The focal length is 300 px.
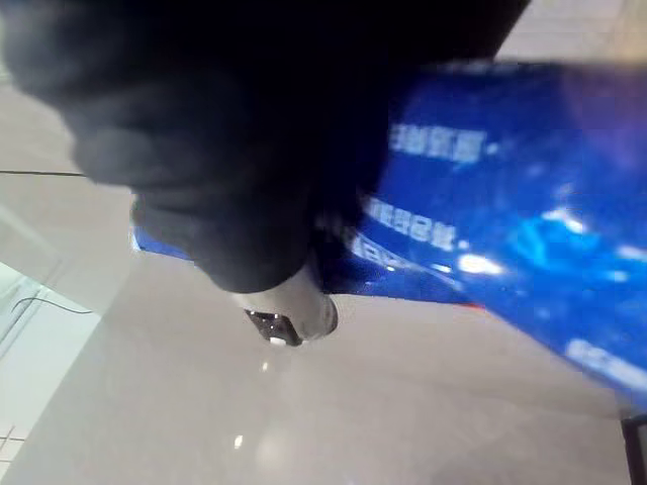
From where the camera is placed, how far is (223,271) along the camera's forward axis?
0.074 metres

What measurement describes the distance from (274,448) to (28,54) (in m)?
1.530

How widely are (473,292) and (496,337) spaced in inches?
33.89

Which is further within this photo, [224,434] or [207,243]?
[224,434]

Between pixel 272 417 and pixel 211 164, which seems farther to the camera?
pixel 272 417

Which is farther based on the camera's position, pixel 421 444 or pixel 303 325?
pixel 421 444

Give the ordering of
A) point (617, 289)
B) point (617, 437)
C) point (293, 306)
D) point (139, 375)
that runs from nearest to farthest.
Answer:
point (617, 289), point (293, 306), point (617, 437), point (139, 375)

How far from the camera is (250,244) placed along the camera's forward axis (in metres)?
0.067

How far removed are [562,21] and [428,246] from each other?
351 mm

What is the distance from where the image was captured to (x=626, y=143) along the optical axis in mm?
49

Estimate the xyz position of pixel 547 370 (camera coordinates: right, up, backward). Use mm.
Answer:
(667, -329, -877)

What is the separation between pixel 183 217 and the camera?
0.062m

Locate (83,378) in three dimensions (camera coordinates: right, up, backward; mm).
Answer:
(-1174, -631, -1581)

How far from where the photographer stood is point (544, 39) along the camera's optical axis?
285 millimetres

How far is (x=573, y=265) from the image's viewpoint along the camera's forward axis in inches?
2.01

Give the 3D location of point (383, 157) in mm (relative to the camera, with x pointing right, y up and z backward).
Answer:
(15, 21, -67)

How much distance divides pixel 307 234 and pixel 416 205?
2.6 cm

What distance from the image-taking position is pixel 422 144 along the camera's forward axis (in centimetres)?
6.3

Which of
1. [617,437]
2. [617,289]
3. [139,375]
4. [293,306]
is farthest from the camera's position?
[139,375]

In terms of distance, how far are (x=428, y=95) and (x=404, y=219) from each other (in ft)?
0.082

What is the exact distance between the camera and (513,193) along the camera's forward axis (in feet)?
0.181

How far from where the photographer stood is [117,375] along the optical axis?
156.0cm

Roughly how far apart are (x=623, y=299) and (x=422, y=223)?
34mm
